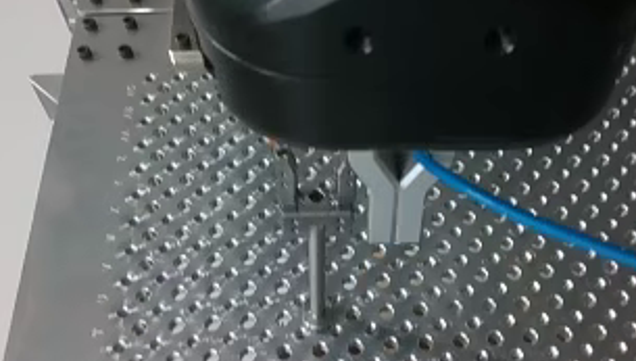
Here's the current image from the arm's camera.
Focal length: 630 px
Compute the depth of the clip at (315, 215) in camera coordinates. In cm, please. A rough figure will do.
26
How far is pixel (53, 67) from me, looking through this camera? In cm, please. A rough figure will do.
52
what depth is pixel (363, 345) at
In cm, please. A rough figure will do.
35
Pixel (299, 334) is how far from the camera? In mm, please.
360
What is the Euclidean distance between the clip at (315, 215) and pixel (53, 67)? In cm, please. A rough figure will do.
35
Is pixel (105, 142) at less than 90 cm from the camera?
Yes
